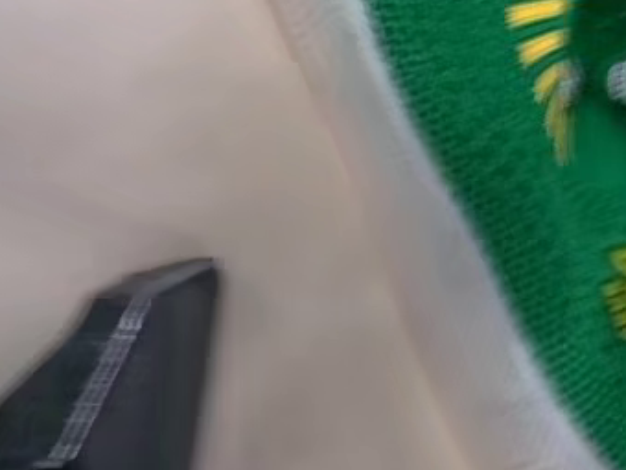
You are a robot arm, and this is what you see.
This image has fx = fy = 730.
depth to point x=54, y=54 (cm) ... 10.9
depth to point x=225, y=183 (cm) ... 11.2
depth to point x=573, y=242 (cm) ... 12.0
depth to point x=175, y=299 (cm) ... 8.4
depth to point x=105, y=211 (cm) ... 10.4
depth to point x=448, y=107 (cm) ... 11.3
